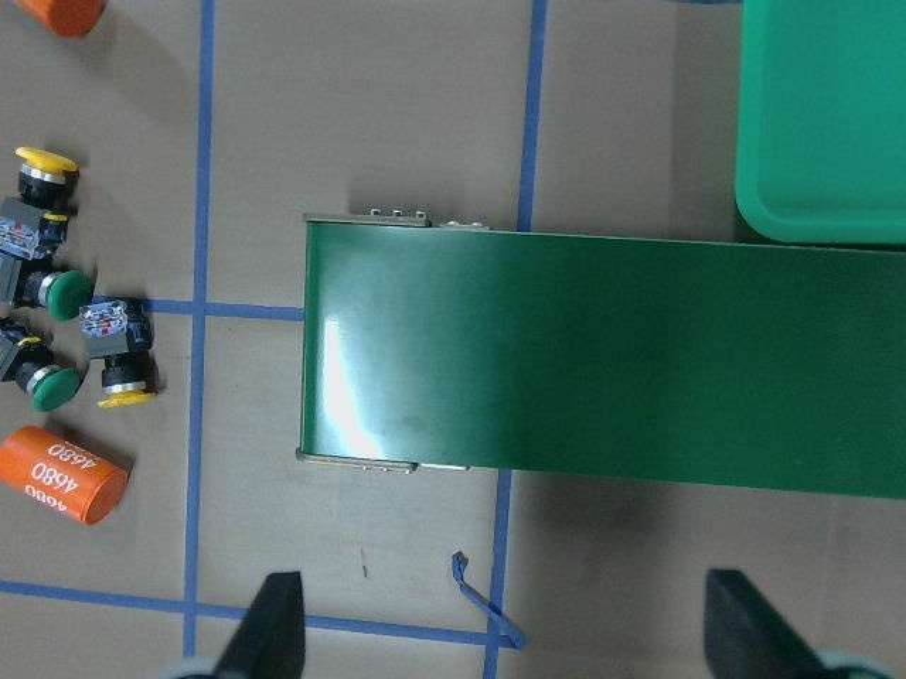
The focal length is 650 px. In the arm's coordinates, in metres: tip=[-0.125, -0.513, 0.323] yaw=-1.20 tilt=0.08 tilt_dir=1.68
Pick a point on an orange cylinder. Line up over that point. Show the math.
Orange cylinder: pixel (74, 481)
Going straight down, the gripper lands at: (508, 399)
Error right in the image ~ -0.311 m
Error up in the image ~ -0.066 m
Image right, in the arm's axes = (cos(yaw), sin(yaw)) = (cos(-1.20), sin(-1.20)) = (0.362, -0.932)
Image up, in the arm's axes = (-sin(yaw), cos(yaw)) = (0.932, 0.362)
Move = error right * image right + error up * image up = -0.311 * (0.362, -0.932) + (-0.066) * (0.932, 0.362) = (-0.174, 0.266) m
New position = tip + move = (-0.125, -0.513) + (-0.174, 0.266) = (-0.299, -0.247) m
Distance to move = sqrt((-0.174)**2 + 0.266**2) = 0.318 m
Lined up already (within 0.02 m)? 0.318 >= 0.02, so no
